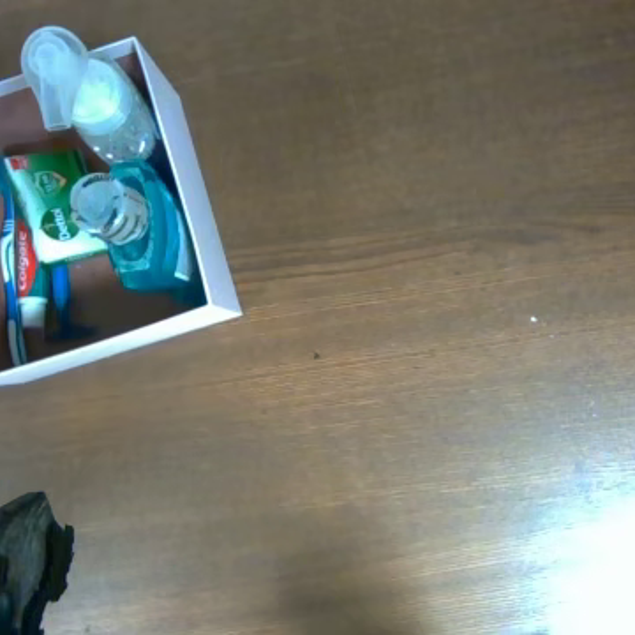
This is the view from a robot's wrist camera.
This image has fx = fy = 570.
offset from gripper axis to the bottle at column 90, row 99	14.3 cm to the left, 4.8 cm up.
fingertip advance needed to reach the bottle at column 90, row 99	28.5 cm.
